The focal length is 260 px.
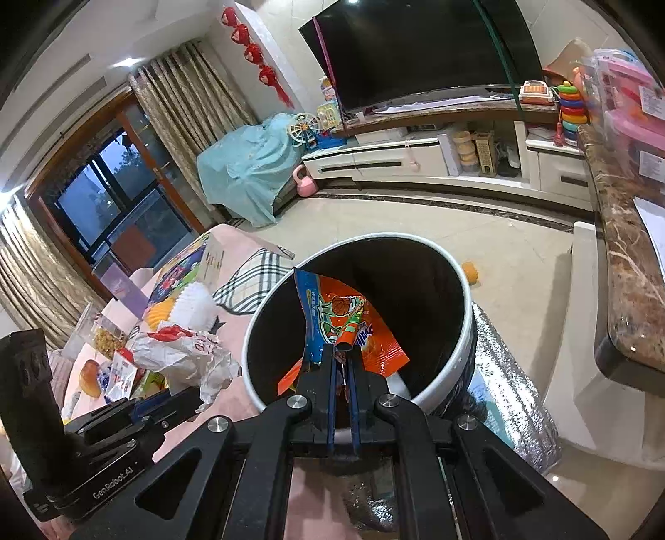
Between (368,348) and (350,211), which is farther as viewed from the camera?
(350,211)

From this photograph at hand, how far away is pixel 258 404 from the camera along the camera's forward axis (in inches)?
6.57

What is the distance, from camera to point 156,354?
125 millimetres

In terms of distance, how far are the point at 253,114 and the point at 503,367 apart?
3073 mm

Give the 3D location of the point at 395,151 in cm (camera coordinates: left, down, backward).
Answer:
(-29.3, -68.3, -115.9)

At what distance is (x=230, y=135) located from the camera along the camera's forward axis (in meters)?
2.068

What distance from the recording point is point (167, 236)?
3315mm

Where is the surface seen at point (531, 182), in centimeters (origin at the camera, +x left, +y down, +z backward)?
(-76.8, -40.7, -74.0)

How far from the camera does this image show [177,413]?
12.2cm

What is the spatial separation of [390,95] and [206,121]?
2.018 m

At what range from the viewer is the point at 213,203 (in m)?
2.241

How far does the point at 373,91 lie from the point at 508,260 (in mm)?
1143

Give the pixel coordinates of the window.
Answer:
(106, 195)

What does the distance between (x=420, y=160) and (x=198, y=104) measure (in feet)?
7.815

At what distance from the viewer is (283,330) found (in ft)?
0.865

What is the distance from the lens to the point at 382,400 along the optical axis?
76 millimetres

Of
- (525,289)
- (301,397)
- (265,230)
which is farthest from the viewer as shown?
(265,230)

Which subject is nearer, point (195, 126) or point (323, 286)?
point (323, 286)
